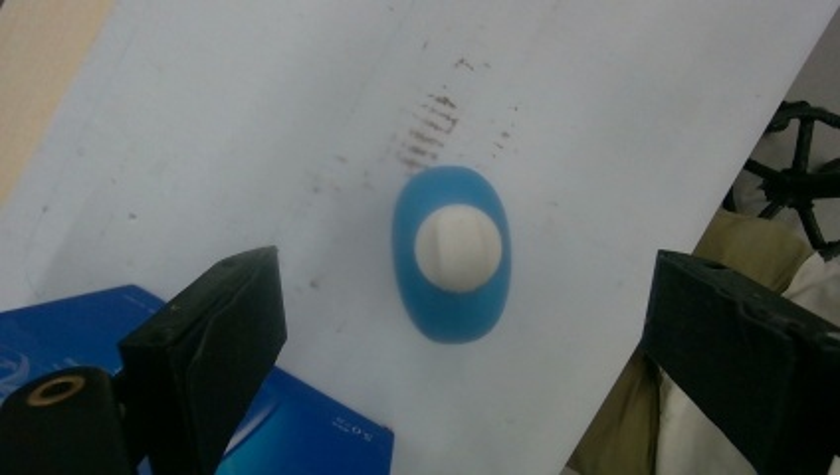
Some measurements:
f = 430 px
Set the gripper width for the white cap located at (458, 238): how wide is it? 3.2 centimetres wide.
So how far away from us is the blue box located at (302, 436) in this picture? Estimated at 28.2 centimetres.
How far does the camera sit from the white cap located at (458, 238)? Depth: 15.3 centimetres.
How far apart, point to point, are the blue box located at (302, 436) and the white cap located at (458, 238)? 20.5 centimetres or so.
